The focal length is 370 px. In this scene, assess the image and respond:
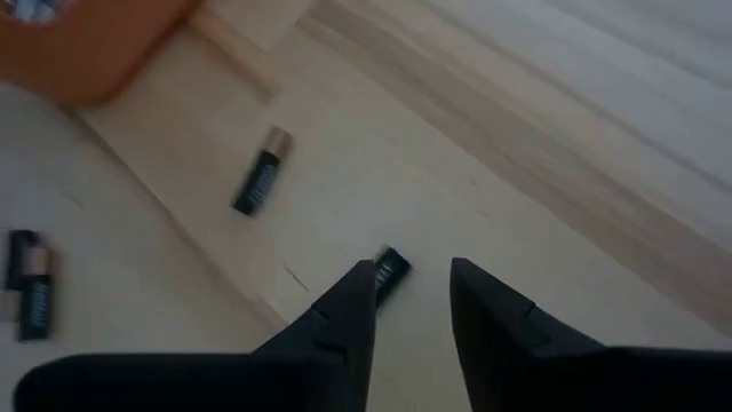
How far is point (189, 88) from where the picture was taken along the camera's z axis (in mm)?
200

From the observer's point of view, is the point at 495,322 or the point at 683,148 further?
the point at 683,148

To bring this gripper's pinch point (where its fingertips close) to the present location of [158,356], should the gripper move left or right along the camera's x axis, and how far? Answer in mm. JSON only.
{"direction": "left", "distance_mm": 31}

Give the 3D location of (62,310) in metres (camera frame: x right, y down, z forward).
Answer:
(-0.145, 0.048, 0.174)

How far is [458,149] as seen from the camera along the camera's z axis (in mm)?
165

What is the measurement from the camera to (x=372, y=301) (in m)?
0.089

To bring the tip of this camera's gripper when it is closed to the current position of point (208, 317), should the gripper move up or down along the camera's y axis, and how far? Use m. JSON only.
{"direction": "down", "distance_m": 0.029}

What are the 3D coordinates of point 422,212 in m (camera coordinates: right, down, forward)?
(0.023, 0.002, 0.160)

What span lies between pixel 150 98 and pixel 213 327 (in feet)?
0.425

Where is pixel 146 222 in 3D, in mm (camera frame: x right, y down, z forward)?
(-108, 7, 180)

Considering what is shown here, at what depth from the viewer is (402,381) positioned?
0.143 m

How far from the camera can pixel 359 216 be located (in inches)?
6.45

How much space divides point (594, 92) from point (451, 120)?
0.207 ft

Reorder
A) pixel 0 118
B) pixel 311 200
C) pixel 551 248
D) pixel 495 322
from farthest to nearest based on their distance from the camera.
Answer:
pixel 0 118, pixel 311 200, pixel 551 248, pixel 495 322

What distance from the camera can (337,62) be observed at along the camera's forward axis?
189 mm

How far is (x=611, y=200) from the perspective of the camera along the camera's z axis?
149mm

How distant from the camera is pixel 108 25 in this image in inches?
6.92

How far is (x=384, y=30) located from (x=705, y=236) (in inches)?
6.48

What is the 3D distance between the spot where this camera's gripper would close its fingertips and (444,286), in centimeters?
4.7

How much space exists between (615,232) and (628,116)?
0.052 metres

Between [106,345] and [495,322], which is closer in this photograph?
[495,322]

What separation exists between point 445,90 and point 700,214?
11.3 cm

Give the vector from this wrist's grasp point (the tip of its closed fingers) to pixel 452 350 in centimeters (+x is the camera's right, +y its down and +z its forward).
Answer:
(2.1, 3.6, 3.4)

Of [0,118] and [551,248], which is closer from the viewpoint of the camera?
[551,248]

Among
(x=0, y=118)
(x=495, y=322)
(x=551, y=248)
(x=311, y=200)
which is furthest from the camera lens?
(x=0, y=118)

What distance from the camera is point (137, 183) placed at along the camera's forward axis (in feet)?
0.615

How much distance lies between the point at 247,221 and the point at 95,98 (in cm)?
11.5
